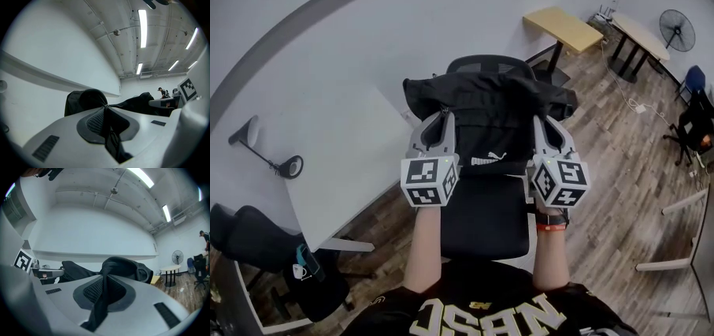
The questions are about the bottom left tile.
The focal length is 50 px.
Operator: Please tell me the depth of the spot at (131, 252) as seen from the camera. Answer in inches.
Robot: About 50 in from the camera.
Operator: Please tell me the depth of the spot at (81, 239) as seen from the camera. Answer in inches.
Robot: About 34 in from the camera.
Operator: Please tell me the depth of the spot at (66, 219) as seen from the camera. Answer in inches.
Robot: About 33 in from the camera.
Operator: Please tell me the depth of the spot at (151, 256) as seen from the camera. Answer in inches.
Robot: About 78 in from the camera.
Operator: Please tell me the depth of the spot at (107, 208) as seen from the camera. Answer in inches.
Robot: About 55 in from the camera.
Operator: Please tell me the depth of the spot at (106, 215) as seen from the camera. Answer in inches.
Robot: About 52 in from the camera.
